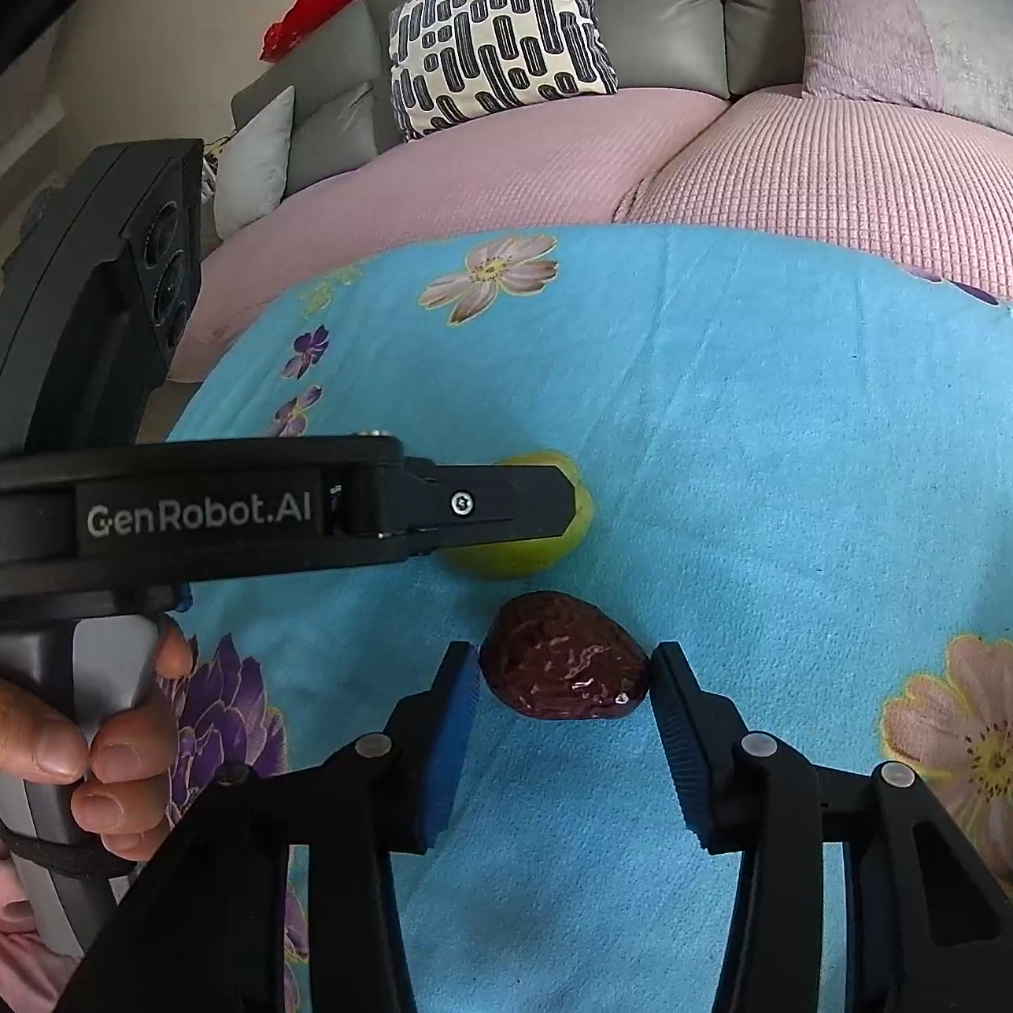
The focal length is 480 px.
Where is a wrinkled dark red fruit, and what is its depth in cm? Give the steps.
Position in the image: (555, 656)
Opposite edges: (564, 593), (564, 719)
Size in pixels = 719 - 593 = 126 px
Real size ~ 3.2 cm
Depth = focal length * real size / size in pixels = 480 * 3.2 / 126 = 12.2 cm
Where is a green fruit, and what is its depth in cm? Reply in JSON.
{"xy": [512, 560], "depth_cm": 14.1}
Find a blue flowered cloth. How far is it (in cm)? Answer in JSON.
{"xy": [900, 510], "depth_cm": 12.2}
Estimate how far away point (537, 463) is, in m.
0.14
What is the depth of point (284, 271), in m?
0.50
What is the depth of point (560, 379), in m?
0.19
